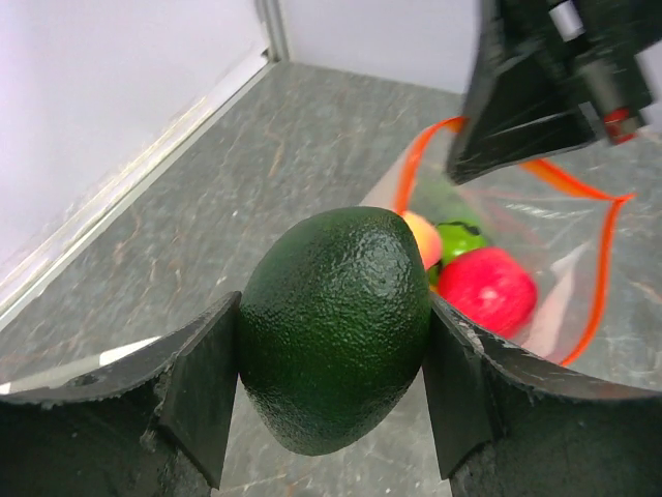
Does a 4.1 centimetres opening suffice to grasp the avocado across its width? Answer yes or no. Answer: No
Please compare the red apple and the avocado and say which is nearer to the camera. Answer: The avocado
